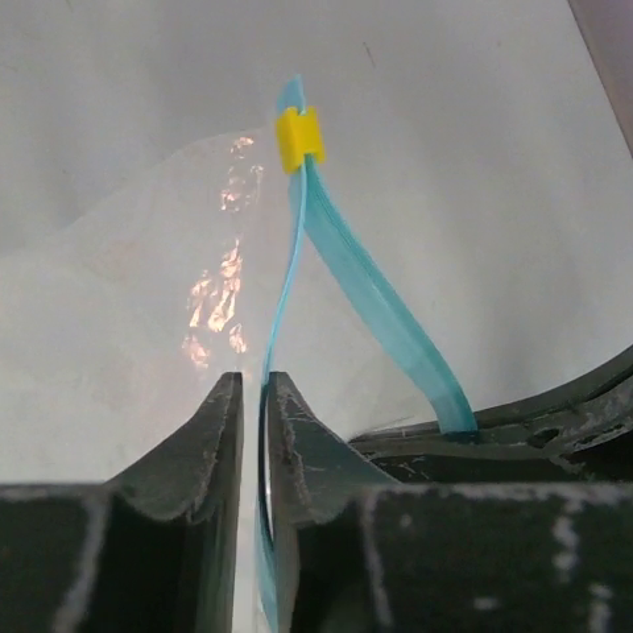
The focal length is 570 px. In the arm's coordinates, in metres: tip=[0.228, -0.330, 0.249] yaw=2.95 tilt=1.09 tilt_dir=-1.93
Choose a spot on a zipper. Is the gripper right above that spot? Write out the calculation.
Zipper: at (284, 297)
Spot straight below the gripper: (148, 415)
Offset right in the picture ≈ 0.093 m
Offset up in the picture ≈ 0.084 m
Picture right, in the arm's axes = (cos(yaw), sin(yaw)) = (cos(2.95), sin(2.95)) = (-0.982, 0.190)
Picture up, in the arm's axes = (-sin(yaw), cos(yaw)) = (-0.190, -0.982)
Move = offset right × picture right + offset up × picture up = 0.093 × (-0.982, 0.190) + 0.084 × (-0.190, -0.982) = (-0.107, -0.065) m
Target = tip + move = (0.228, -0.330) + (-0.107, -0.065) = (0.121, -0.395) m
Distance to move = √((-0.107)² + (-0.065)²) = 0.125 m
Lined up (within 0.02 m)? 0.125 ≥ 0.02, so no
